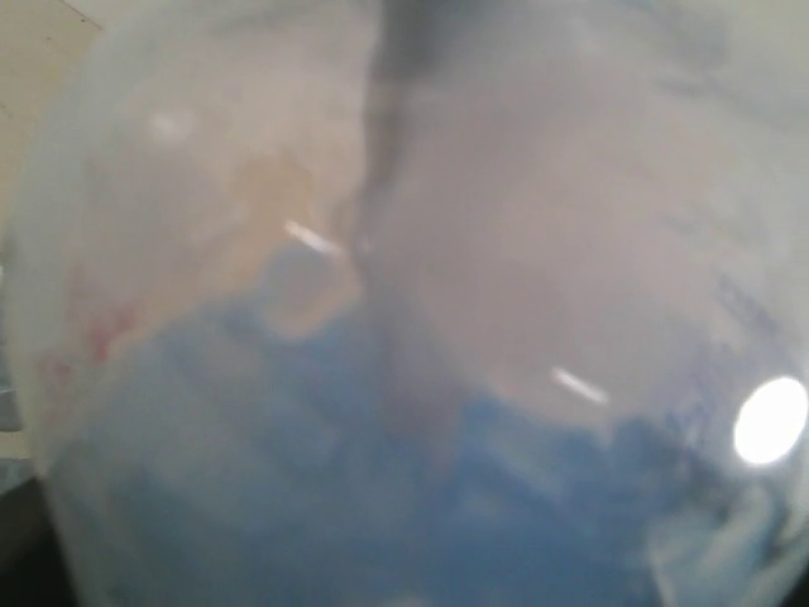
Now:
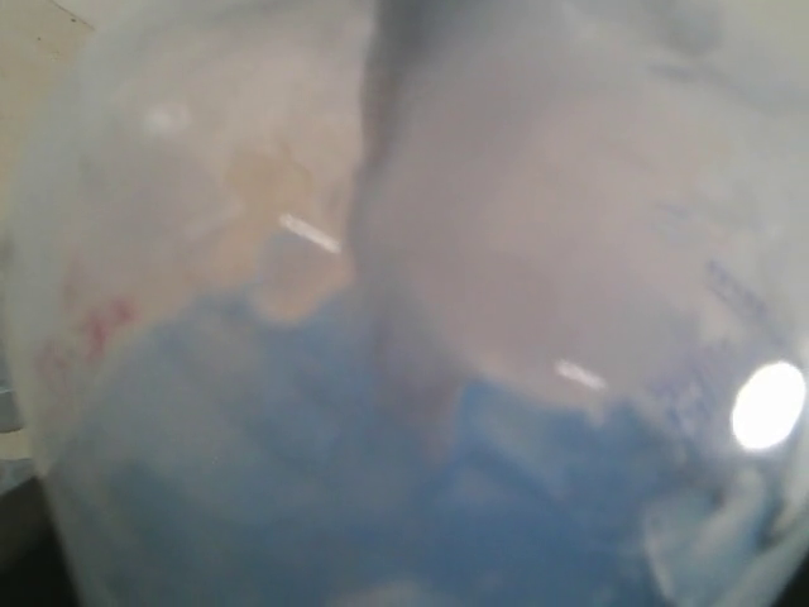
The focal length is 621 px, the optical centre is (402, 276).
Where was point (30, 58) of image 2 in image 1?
[34, 59]
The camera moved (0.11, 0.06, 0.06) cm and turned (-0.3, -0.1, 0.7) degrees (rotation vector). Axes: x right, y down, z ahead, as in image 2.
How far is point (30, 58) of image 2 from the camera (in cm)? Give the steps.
Same point in image 1: (34, 59)
Lens distortion: small
With the camera's turn undone = (34, 59) rotated by (0.3, 0.1, -0.7) degrees = (32, 60)
Disparity in x = 32 - 30 = 2 px, too small to triangulate
Estimated depth ~ 34.1 cm
